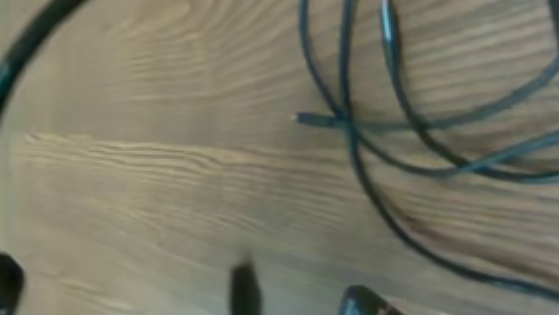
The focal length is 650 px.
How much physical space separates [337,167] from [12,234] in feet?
2.076

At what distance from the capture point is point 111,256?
66.3cm

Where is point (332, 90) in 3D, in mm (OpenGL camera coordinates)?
(32, 44, -424)

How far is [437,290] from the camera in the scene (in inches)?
15.00

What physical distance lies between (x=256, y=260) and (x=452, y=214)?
0.169 m

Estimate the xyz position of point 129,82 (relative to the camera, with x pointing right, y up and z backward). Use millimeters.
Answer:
(-147, 73, -617)

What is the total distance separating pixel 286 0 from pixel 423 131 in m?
0.139

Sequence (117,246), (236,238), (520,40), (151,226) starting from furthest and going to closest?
(117,246)
(151,226)
(236,238)
(520,40)

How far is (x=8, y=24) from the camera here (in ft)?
2.894

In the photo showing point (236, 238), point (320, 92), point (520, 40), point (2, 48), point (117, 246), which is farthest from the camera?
point (2, 48)

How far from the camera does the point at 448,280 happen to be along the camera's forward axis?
1.231 feet

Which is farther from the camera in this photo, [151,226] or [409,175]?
[151,226]

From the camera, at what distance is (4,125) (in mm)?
900

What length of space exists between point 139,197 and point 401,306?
0.975ft

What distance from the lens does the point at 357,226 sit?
1.372 ft

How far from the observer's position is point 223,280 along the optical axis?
0.524 metres

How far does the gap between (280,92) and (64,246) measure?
416 mm

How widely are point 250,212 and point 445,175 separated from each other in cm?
17.1

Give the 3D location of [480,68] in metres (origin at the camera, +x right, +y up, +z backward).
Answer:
(0.100, 0.046, -0.350)

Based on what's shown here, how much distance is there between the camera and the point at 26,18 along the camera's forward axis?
82.5 cm

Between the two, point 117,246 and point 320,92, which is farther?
point 117,246

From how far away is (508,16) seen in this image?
13.29 inches

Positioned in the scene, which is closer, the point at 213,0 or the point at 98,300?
the point at 213,0
